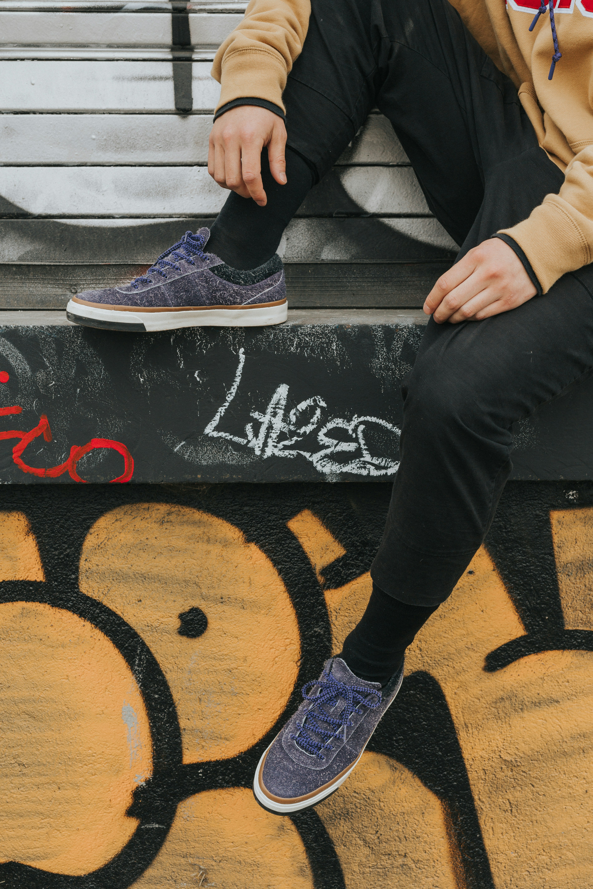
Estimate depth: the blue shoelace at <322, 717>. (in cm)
The blue shoelace at <322, 717> sits about 91.6 cm away.
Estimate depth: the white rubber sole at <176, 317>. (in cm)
The white rubber sole at <176, 317> sits about 94.7 cm away.
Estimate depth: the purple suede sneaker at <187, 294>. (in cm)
The purple suede sneaker at <187, 294> sits about 93.7 cm away.
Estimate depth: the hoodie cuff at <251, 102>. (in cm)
The hoodie cuff at <251, 102> sits about 87.2 cm away.
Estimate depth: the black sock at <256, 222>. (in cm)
The black sock at <256, 222> sits about 93.8 cm away.
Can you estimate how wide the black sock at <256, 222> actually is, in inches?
Approximately 3.5 in.
